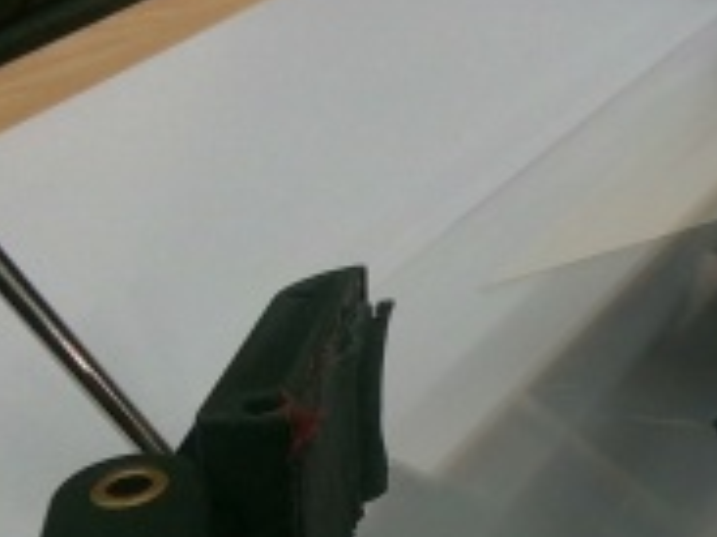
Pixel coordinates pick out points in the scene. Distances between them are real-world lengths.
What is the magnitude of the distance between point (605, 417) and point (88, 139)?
20.1 cm

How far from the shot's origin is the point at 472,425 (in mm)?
186

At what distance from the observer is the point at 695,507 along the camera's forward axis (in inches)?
6.32

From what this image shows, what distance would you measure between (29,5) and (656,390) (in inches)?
80.10

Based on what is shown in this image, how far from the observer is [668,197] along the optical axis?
0.765ft

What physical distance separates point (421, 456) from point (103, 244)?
12.2 cm

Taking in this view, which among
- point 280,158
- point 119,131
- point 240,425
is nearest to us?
point 240,425

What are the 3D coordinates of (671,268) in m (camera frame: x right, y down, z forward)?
(0.081, 0.000, 0.212)

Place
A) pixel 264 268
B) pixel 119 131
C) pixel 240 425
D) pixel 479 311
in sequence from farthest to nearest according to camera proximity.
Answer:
pixel 119 131 → pixel 264 268 → pixel 479 311 → pixel 240 425

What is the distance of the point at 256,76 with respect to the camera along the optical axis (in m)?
0.317

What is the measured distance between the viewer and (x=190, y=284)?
0.237 m

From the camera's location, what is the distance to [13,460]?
0.201 m

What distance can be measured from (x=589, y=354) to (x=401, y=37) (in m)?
0.172

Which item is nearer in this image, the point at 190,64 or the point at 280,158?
the point at 280,158

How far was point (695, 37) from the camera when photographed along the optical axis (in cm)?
29.6

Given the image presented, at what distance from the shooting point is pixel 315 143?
27.9cm

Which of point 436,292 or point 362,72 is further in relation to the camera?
point 362,72

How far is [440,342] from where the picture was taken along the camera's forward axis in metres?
0.206

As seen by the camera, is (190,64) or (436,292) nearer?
(436,292)

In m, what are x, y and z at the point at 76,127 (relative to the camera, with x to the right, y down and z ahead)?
(-0.094, -0.047, 0.308)

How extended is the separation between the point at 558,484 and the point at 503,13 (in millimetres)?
213

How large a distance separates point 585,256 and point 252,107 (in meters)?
0.134

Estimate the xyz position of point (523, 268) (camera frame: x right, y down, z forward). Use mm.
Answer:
(44, 0, 221)
